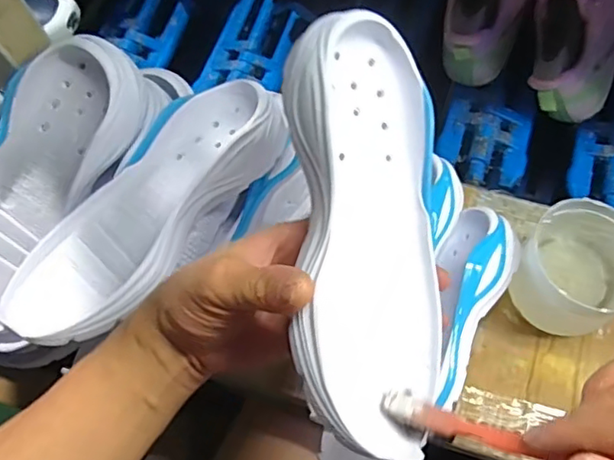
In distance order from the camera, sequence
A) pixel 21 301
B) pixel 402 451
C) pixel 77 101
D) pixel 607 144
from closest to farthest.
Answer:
pixel 402 451 < pixel 21 301 < pixel 77 101 < pixel 607 144

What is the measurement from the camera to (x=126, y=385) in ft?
1.14

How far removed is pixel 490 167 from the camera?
1.948ft

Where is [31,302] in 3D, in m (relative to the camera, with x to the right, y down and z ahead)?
(-0.178, 0.048, 0.401)

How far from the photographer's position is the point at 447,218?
1.519ft

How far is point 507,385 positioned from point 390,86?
0.900ft

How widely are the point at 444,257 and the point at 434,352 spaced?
169 millimetres

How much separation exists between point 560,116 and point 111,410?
50.5cm

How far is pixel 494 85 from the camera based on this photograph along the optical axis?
2.051ft

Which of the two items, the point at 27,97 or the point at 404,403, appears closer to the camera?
the point at 404,403

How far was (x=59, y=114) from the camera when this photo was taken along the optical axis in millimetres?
442

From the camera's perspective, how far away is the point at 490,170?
1.949 ft

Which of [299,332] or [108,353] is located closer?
[299,332]

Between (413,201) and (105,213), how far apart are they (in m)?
0.23

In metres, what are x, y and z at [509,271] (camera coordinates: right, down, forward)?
(0.159, 0.033, 0.438)

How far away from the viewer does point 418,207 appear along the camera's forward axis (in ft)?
1.09

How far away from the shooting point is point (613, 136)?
0.59 meters

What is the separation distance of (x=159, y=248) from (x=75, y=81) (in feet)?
0.46

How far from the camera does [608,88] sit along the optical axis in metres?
0.58

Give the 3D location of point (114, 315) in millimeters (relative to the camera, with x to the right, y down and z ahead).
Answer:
(-122, 55, 386)

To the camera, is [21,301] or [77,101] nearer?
[21,301]

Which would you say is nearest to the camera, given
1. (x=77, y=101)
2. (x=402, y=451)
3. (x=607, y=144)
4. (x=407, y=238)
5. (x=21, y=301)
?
(x=402, y=451)

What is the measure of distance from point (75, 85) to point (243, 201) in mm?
143
